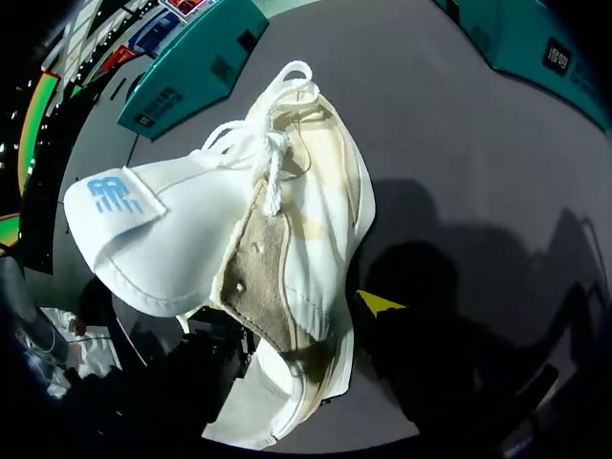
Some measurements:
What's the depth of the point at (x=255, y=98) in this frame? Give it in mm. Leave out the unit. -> 247
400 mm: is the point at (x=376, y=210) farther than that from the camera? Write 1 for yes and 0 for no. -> 0
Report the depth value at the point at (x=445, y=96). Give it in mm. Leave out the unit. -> 142
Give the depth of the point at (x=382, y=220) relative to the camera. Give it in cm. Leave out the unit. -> 15.3
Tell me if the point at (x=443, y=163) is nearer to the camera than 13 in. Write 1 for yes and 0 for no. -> 1
